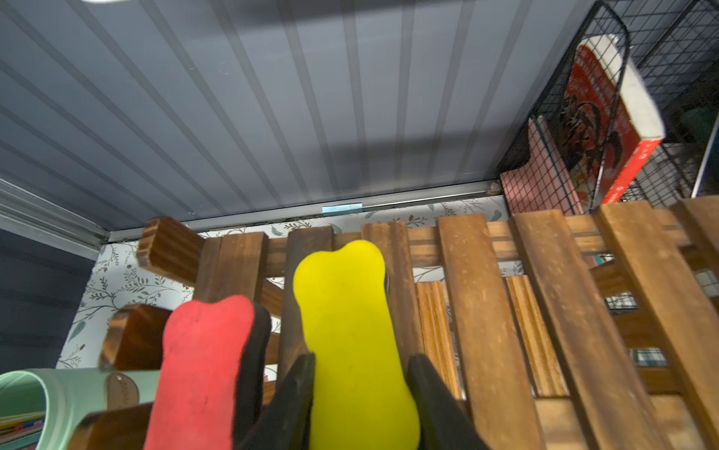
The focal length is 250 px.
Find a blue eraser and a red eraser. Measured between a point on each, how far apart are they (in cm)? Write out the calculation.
Blue eraser: at (350, 208), depth ~ 45.9 cm
Red eraser: at (215, 336), depth ~ 9.8 cm
Gap across the image ~ 8.0 cm
Depth gap = 45.9 - 9.8 = 36.1 cm
Distance = sqrt(gap across the image**2 + depth gap**2) = sqrt(8.0**2 + 36.1**2) = 37.0 cm
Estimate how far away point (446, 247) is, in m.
0.131
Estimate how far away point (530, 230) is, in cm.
13.1
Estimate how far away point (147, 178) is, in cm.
40.5
